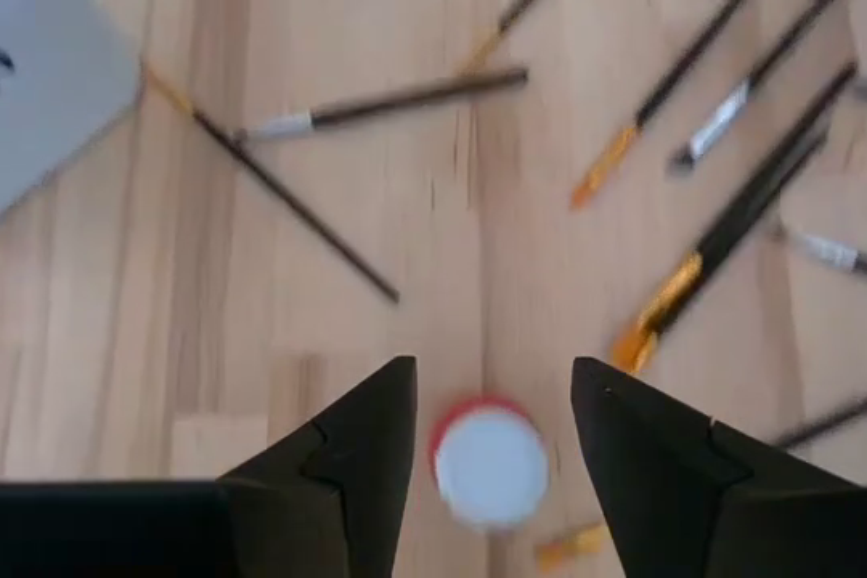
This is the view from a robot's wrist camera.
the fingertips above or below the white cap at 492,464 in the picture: above
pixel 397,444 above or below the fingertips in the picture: below
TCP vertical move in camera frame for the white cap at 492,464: down
